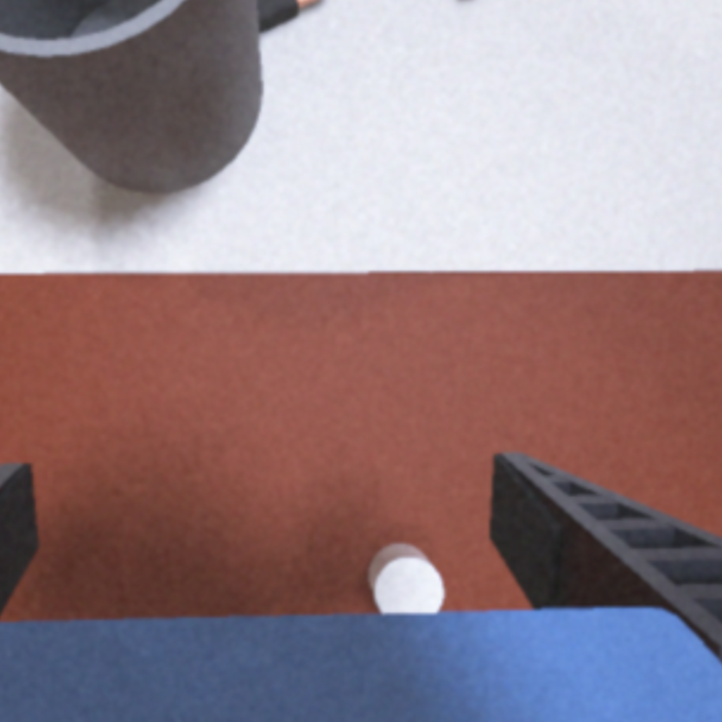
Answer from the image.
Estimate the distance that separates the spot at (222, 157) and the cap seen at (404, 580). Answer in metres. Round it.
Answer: 0.15 m
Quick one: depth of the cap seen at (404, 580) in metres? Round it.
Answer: 0.23 m
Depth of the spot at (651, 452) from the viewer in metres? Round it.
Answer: 0.26 m
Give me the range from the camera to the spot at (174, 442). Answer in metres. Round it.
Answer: 0.24 m
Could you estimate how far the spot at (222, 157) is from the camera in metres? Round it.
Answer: 0.23 m
